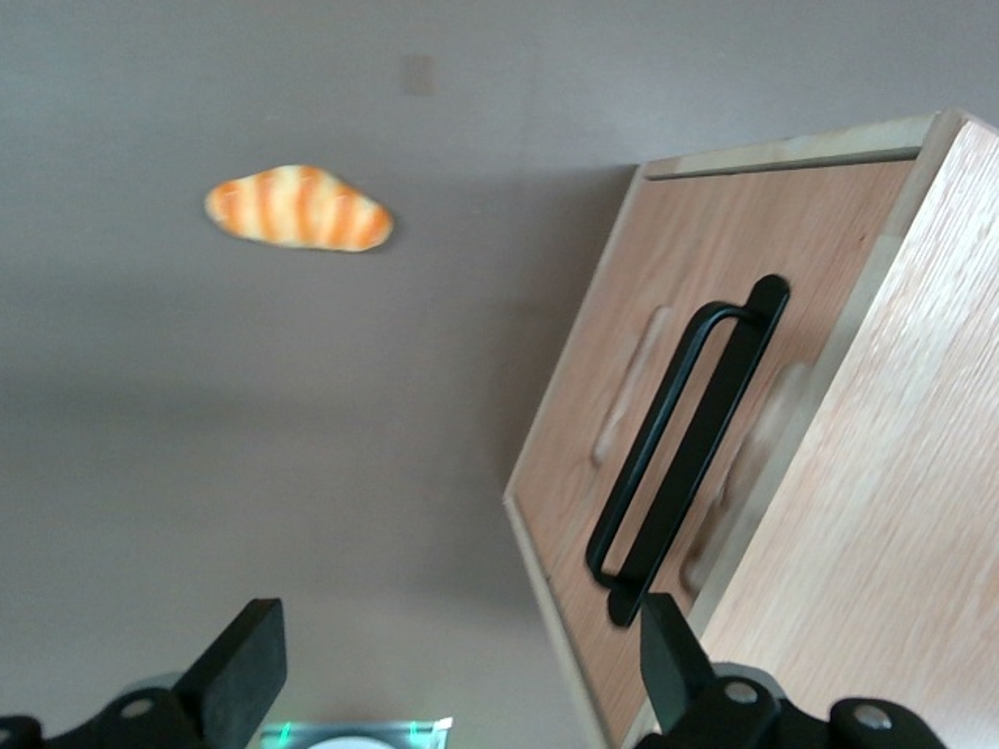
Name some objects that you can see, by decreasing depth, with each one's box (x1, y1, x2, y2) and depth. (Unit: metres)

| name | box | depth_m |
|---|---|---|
| orange striped bread | [204, 165, 393, 251] | 0.455 |
| wooden cabinet | [506, 112, 999, 746] | 0.258 |

